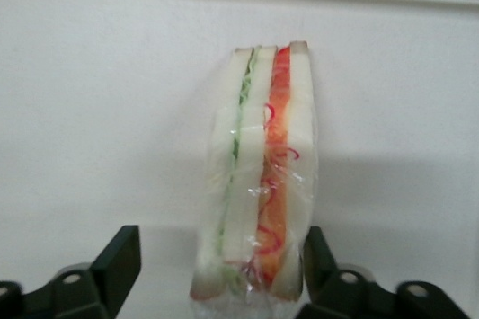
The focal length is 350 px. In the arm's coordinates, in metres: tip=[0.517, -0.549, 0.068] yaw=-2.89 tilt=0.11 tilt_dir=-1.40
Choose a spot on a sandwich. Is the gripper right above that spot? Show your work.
Sandwich: pixel (261, 175)
Where the gripper would land: (223, 236)
Offset right in the picture ≈ 0.017 m
Offset up in the picture ≈ 0.032 m
Picture right, in the arm's axes = (cos(yaw), sin(yaw)) = (cos(-2.89), sin(-2.89)) = (-0.969, -0.249)
Picture up, in the arm's axes = (-sin(yaw), cos(yaw)) = (0.249, -0.969)
Move = offset right * picture right + offset up * picture up = 0.017 * (-0.969, -0.249) + 0.032 * (0.249, -0.969) = (-0.009, -0.035) m
Target = tip + move = (0.517, -0.549) + (-0.009, -0.035) = (0.508, -0.584) m
Distance to move = sqrt((-0.009)^2 + (-0.035)^2) = 0.036 m
Lined up (within 0.02 m)? 0.036 >= 0.02, so no
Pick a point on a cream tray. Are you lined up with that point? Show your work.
Cream tray: pixel (77, 84)
Where the gripper would land: (223, 236)
Offset right in the picture ≈ -0.096 m
Offset up in the picture ≈ 0.075 m
Picture right, in the arm's axes = (cos(yaw), sin(yaw)) = (cos(-2.89), sin(-2.89)) = (-0.969, -0.249)
Picture up, in the arm's axes = (-sin(yaw), cos(yaw)) = (0.249, -0.969)
Move = offset right * picture right + offset up * picture up = -0.096 * (-0.969, -0.249) + 0.075 * (0.249, -0.969) = (0.112, -0.049) m
Target = tip + move = (0.517, -0.549) + (0.112, -0.049) = (0.629, -0.598) m
Distance to move = sqrt(0.112^2 + (-0.049)^2) = 0.122 m
Lined up (within 0.02 m)? 0.122 >= 0.02, so no
